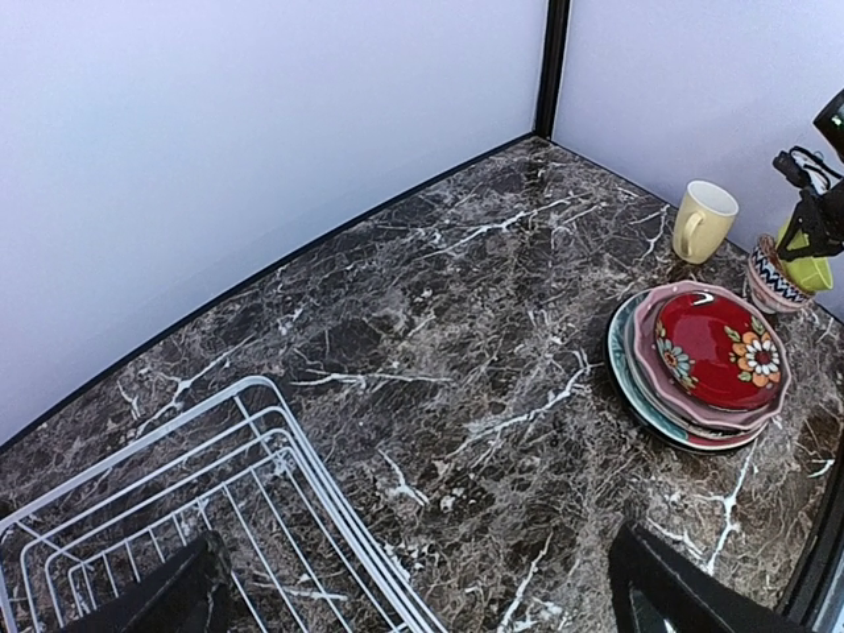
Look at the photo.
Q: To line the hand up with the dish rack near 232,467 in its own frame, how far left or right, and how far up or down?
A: Left by 179 millimetres; down by 212 millimetres
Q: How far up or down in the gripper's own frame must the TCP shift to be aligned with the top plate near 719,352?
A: Down by 109 millimetres
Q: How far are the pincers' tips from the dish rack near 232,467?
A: About 372 millimetres
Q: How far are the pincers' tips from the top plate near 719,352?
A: About 448 millimetres
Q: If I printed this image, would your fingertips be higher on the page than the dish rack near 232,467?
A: No
